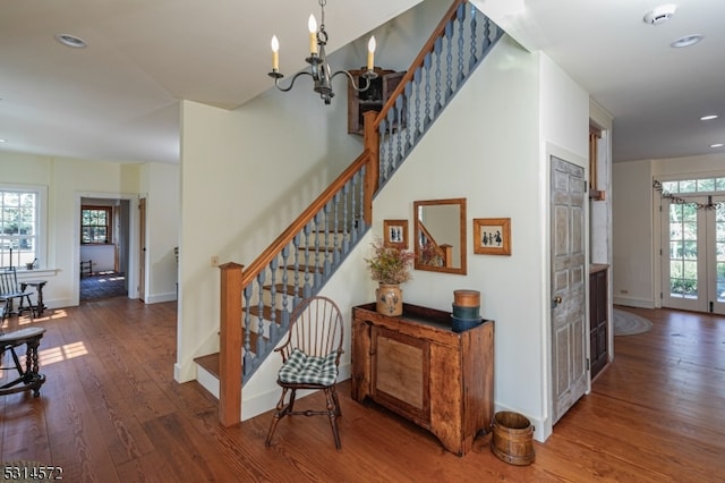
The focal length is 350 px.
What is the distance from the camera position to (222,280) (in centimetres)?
257

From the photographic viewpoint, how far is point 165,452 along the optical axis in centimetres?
228

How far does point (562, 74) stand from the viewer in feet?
8.89

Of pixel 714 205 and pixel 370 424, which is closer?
pixel 370 424

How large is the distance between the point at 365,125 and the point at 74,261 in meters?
6.43

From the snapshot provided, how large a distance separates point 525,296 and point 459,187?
0.96 meters

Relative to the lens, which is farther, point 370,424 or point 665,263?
point 665,263

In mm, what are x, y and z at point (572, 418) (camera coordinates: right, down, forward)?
(1611, 1359, 2719)

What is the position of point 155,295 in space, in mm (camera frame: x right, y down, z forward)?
(-4063, 1057, 6969)

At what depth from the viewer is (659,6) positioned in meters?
1.89

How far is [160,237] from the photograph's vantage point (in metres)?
6.98

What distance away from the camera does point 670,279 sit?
250 inches

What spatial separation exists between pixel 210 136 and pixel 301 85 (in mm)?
1435

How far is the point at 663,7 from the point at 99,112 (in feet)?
16.4

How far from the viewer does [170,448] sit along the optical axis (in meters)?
2.32

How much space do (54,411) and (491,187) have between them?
3.82 metres

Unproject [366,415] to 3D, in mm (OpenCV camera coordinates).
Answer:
(31, 1351, 2756)

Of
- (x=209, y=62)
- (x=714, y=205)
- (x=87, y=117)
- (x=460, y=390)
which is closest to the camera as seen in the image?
(x=460, y=390)

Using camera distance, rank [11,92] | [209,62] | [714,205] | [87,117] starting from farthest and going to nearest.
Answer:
[714,205], [87,117], [11,92], [209,62]

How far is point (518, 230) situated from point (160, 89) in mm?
3291

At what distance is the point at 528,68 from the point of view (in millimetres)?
2459

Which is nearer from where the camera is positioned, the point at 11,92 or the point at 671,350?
the point at 11,92

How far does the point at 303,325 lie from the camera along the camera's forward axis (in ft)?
9.92
